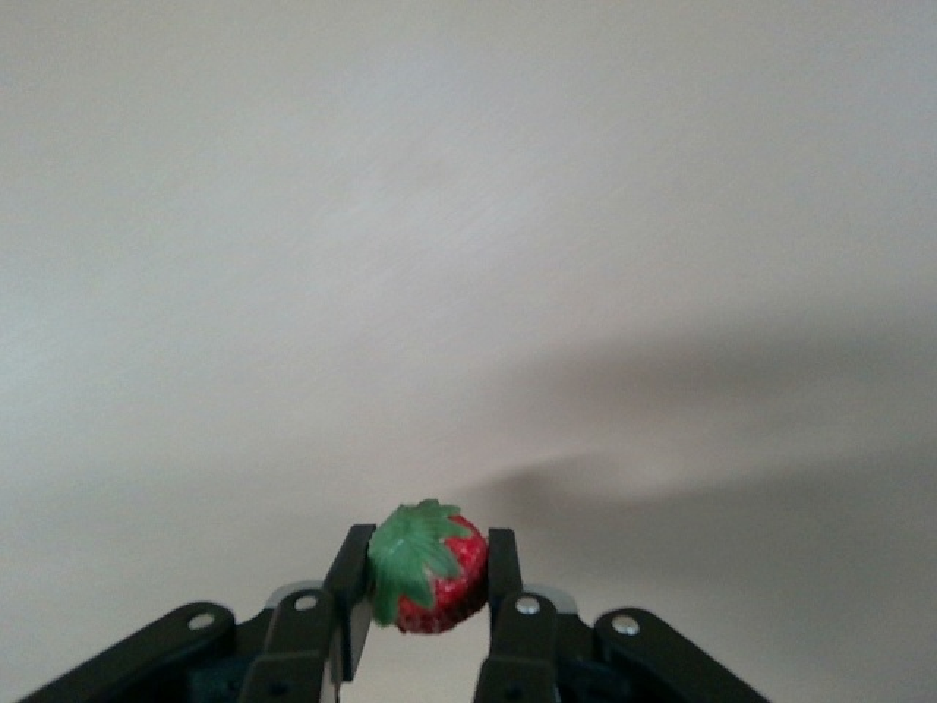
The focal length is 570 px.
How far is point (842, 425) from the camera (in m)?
0.19
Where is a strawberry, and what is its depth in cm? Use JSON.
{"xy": [428, 555], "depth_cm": 13.0}
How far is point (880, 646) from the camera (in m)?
0.20
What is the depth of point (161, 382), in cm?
24.3
